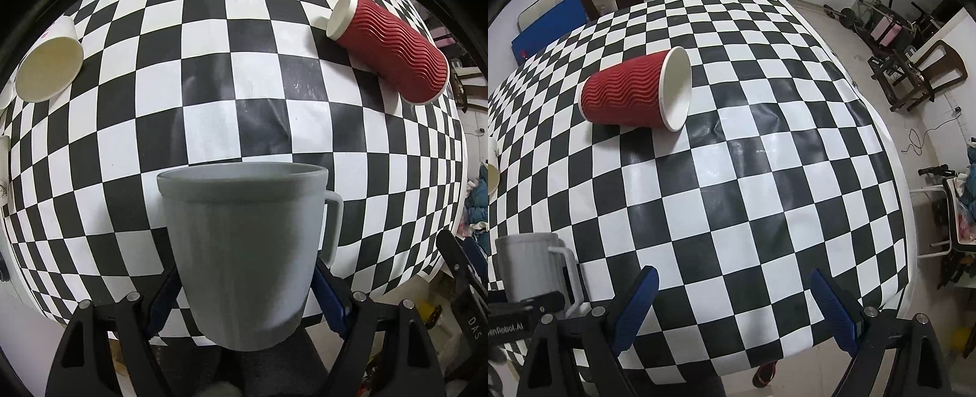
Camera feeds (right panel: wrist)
estimated 3D distance, the surface at (893, 207) to the red ripple cup near (635, 92) (millimeters) ... 343
3D dist the surface at (789, 273) to the surface at (852, 307) (millimeters) ... 134
dist the surface at (678, 225) to the surface at (594, 75) (millimeters) ... 191
the surface at (789, 273)/the red ripple cup near (635, 92) farther from lens ... surface at (789, 273)
the surface at (594, 75) compared to the surface at (852, 307), nearer ... surface at (852, 307)
the surface at (678, 225) distance from viewpoint (millimeters) ... 196
point-to-point distance the surface at (676, 155)–the surface at (623, 56) (millimeters) ... 216
the surface at (893, 207) z-depth (millimeters) ... 230
